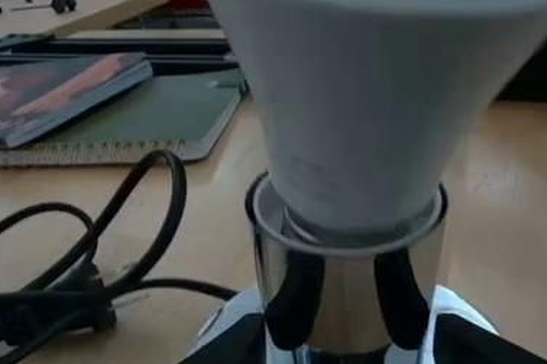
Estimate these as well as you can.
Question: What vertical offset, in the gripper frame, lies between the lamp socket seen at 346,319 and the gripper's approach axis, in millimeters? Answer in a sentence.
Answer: Jog 16mm up.

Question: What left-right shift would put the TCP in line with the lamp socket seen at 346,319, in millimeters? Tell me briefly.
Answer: About 3mm left, I think.

